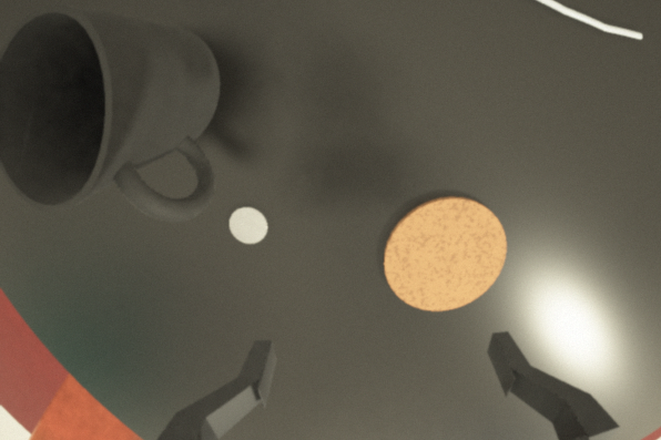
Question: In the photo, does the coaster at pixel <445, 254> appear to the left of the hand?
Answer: No.

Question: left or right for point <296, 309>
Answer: Left.

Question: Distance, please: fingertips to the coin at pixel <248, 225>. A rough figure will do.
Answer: About 13 cm.

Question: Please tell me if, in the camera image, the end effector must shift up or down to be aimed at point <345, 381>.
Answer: Down.

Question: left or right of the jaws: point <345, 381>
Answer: Left.

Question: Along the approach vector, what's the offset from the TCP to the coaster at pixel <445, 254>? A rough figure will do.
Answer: About 10 cm.

